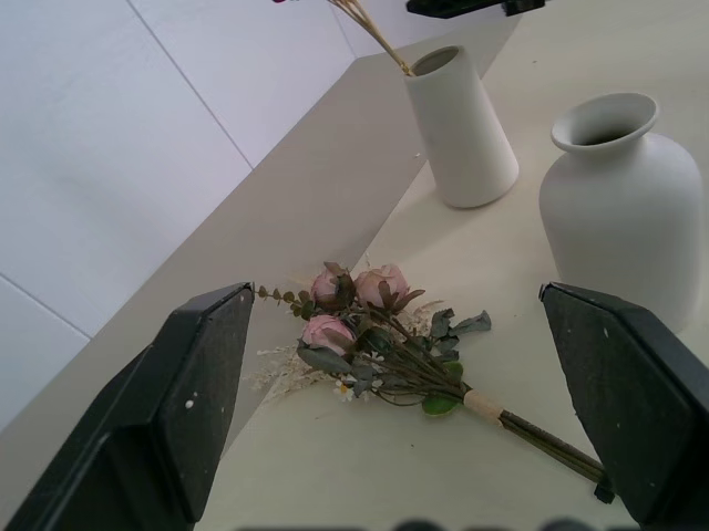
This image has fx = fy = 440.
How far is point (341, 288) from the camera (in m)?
0.327
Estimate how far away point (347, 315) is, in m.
0.322
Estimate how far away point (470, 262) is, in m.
0.376
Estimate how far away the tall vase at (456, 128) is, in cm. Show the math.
Physical span ≈ 14.4 cm
Opposite edges: (426, 56), (488, 201)
Span in the image = √((488 − 426)² + (201 − 56)²) = 158 px
Distance = focal length × physical span / span in the image = 440 × 14.4 / 158 = 40.1 cm
